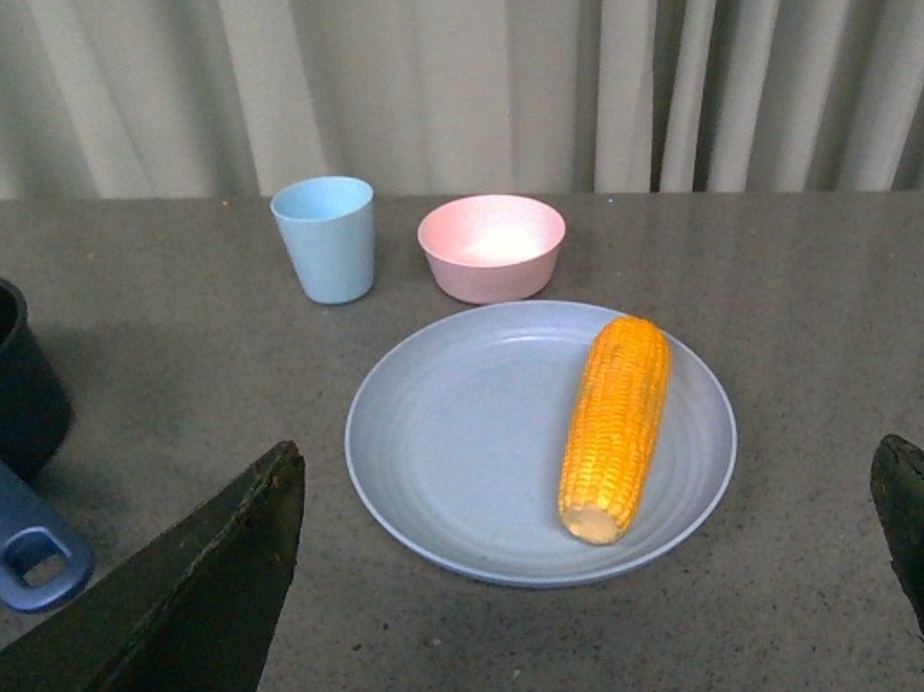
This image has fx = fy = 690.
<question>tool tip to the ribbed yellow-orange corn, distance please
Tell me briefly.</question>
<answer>It measures 28.9 centimetres.</answer>
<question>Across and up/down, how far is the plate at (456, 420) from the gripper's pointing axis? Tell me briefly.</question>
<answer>Move 5.4 centimetres left and 21.1 centimetres down.</answer>
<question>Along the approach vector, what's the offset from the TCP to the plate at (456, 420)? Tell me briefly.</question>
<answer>Something like 26.2 centimetres.</answer>
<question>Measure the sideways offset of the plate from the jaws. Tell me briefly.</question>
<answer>About 5.4 centimetres left, I think.</answer>
